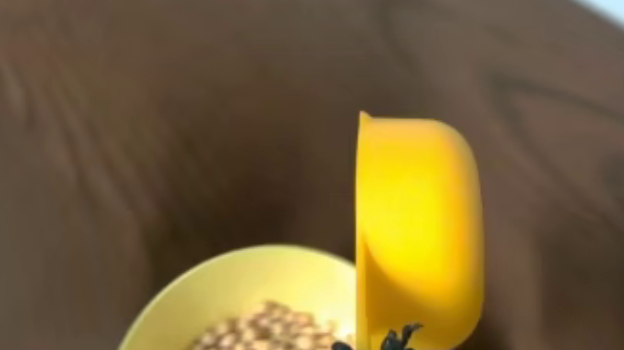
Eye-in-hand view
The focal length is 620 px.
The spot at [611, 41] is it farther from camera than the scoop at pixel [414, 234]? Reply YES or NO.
YES
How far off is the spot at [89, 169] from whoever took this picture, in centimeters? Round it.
40 centimeters
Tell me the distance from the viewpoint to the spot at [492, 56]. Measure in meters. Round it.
0.42 meters
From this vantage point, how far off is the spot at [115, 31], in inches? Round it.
19 inches
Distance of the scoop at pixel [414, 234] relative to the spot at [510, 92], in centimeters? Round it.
30 centimeters
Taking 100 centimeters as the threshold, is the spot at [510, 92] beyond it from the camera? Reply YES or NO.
NO
